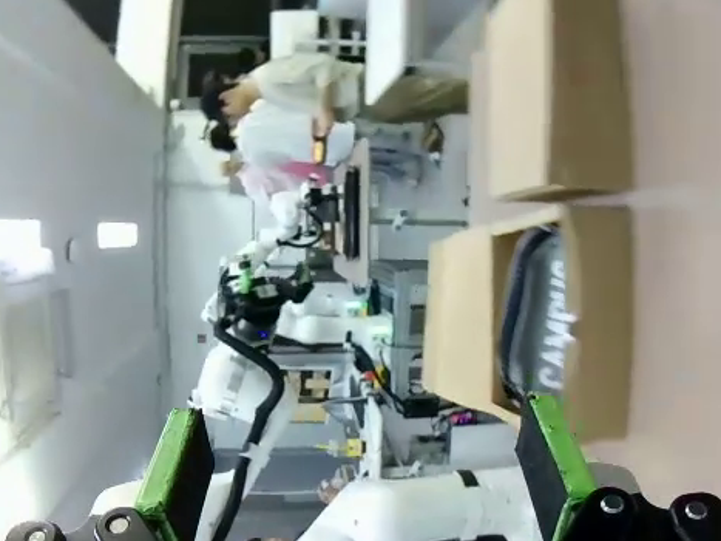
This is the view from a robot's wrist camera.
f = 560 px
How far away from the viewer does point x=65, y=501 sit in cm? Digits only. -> 286
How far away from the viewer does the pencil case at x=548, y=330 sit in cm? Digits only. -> 62
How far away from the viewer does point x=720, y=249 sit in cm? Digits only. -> 41
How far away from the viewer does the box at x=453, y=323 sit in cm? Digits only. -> 81
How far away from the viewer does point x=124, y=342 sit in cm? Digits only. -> 425
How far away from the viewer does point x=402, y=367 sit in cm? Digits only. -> 227
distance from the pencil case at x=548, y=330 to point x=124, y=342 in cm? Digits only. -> 423
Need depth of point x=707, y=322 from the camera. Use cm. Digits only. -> 42
